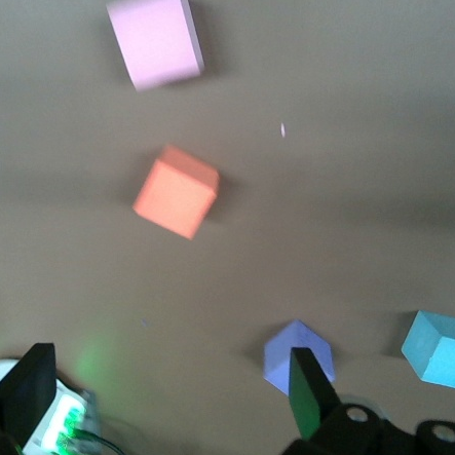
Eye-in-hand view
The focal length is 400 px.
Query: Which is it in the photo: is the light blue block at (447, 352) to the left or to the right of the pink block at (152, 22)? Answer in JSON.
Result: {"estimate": "right"}
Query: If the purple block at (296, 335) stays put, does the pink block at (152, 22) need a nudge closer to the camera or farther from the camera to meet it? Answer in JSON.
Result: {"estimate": "farther"}
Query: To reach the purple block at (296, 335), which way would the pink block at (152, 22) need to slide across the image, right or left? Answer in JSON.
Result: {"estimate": "right"}
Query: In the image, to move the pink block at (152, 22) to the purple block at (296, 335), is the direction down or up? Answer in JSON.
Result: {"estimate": "down"}
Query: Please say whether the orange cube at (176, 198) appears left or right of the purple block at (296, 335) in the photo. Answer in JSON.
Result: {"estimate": "left"}
